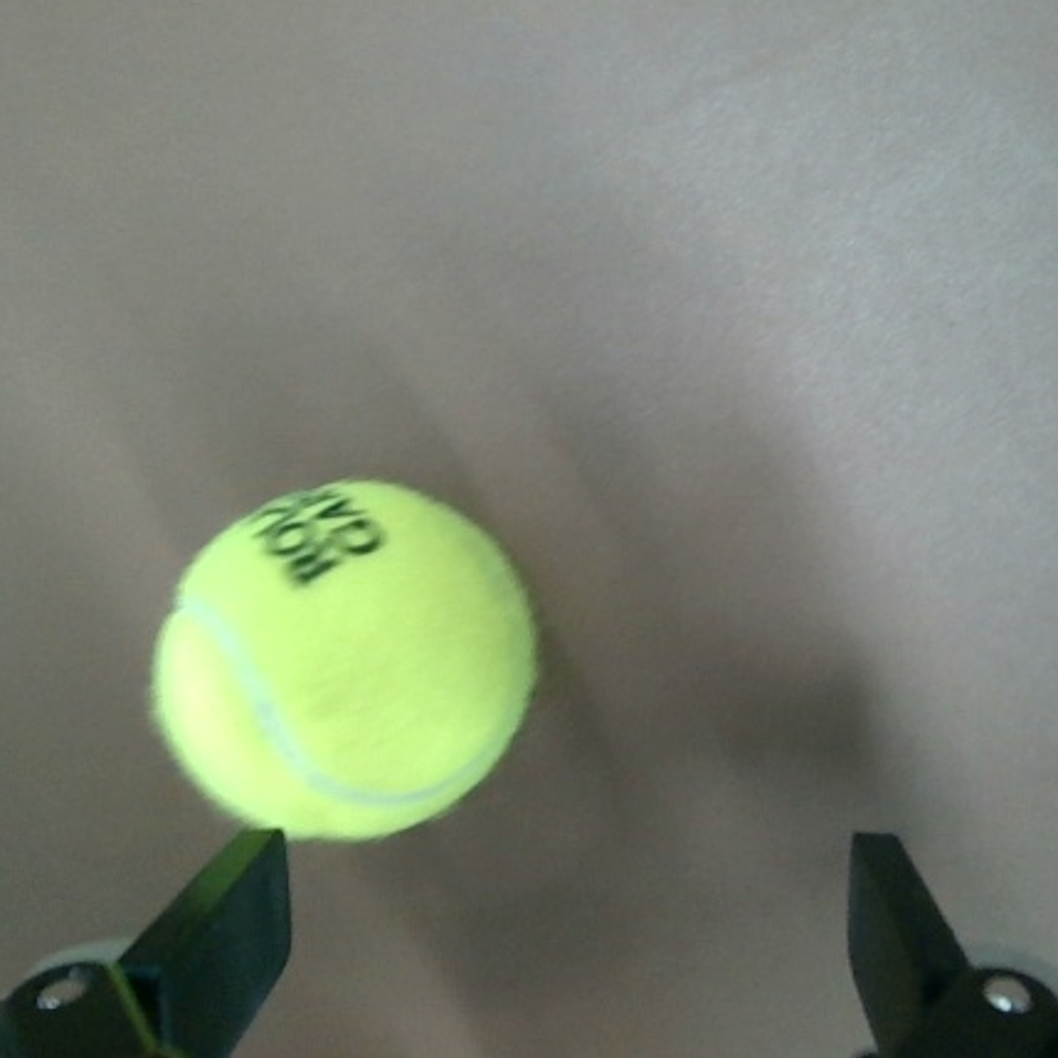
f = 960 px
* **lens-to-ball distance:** 0.147 m.
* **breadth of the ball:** 0.062 m.
